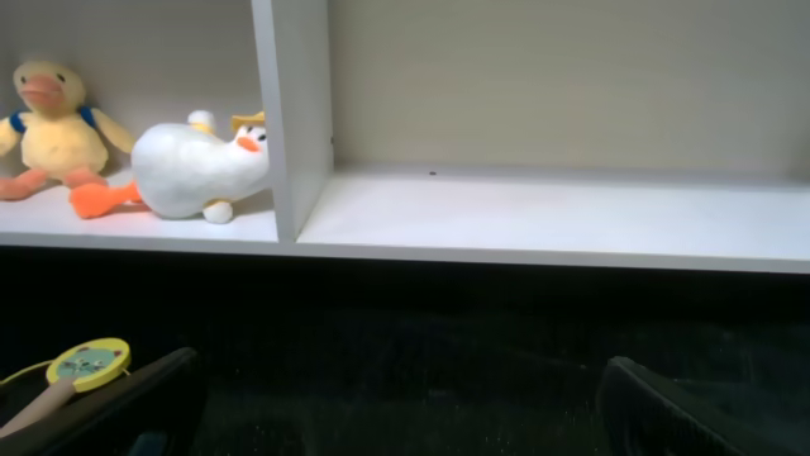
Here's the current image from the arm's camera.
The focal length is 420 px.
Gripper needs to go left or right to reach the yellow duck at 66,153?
left
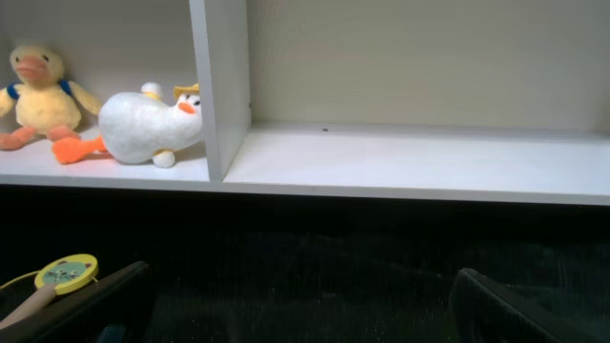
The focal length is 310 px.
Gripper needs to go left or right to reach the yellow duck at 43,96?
left
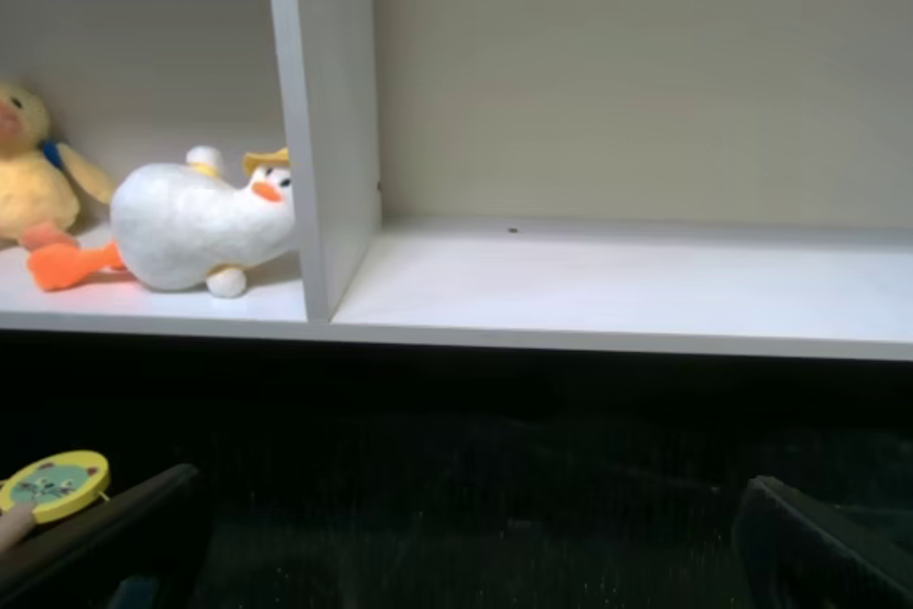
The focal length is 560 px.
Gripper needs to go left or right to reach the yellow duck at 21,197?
left
